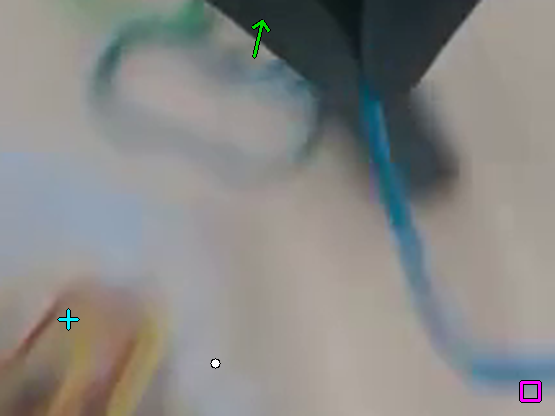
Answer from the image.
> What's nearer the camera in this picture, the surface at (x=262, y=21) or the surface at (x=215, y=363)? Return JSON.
{"value": "surface at (x=262, y=21)"}
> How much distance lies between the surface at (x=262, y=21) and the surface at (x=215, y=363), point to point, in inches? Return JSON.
{"value_in": 7.2}
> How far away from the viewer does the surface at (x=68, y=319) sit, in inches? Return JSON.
{"value_in": 10.2}
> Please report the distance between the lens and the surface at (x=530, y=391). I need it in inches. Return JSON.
{"value_in": 9.0}
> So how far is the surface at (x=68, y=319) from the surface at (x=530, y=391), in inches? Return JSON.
{"value_in": 5.3}
